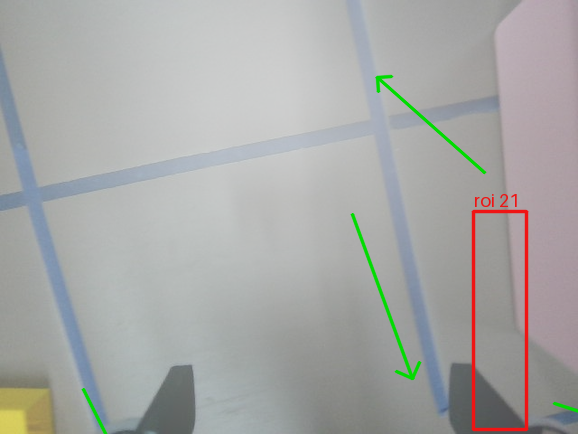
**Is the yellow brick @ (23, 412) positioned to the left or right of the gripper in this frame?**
left

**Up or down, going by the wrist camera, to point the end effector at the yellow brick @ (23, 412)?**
down

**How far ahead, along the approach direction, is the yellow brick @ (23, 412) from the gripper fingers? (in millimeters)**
about 94mm

